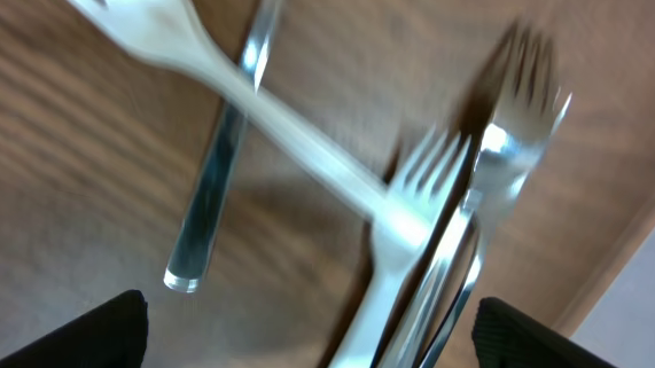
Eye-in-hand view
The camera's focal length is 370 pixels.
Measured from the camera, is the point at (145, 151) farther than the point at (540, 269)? no
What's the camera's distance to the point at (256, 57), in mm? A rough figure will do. around 129 mm
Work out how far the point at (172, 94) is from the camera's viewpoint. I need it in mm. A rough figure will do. around 126 mm
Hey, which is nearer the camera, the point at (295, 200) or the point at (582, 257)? the point at (295, 200)
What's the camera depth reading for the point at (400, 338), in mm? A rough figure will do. around 160 mm
